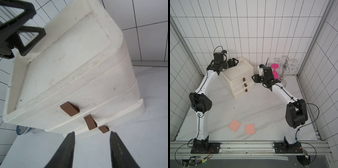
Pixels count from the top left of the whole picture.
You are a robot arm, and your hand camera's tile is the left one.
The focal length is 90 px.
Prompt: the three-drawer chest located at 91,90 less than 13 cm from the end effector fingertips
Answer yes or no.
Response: yes

